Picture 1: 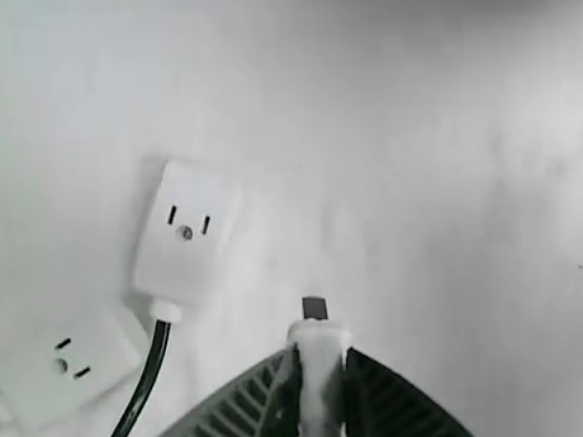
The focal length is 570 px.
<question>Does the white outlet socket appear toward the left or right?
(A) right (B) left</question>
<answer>B</answer>
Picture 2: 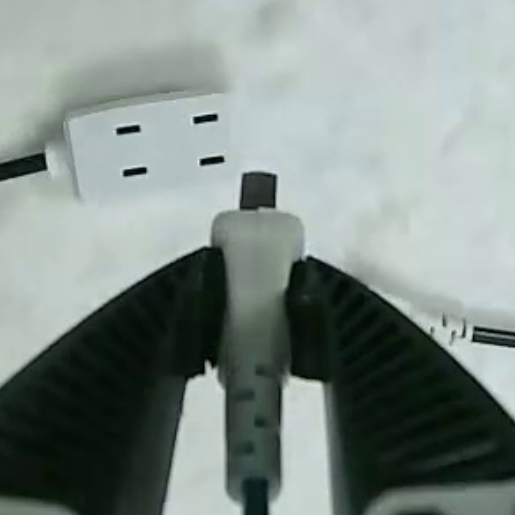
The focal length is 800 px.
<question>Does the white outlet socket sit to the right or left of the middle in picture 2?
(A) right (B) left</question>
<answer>B</answer>
